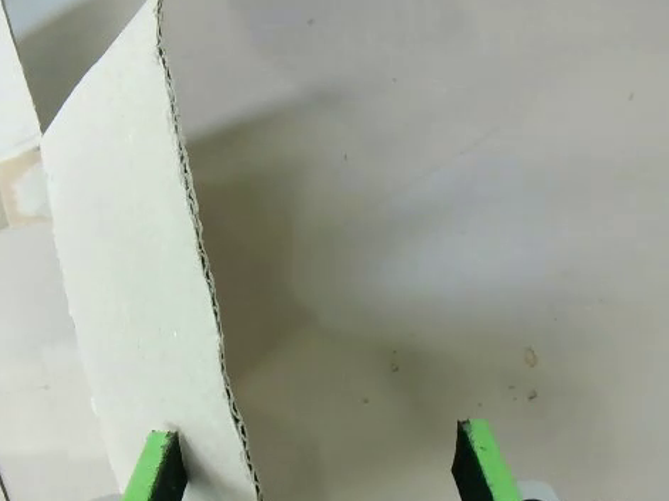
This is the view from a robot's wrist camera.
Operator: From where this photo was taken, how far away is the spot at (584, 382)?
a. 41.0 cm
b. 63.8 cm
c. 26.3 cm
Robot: c. 26.3 cm
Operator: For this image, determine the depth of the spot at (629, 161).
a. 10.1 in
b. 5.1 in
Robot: a. 10.1 in
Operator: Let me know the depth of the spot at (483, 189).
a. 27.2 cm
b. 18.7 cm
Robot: a. 27.2 cm
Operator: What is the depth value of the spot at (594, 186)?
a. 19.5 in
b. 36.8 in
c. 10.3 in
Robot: c. 10.3 in
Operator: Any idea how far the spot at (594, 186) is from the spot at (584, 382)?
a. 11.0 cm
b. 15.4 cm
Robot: a. 11.0 cm
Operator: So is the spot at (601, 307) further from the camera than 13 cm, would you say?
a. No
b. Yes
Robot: b. Yes
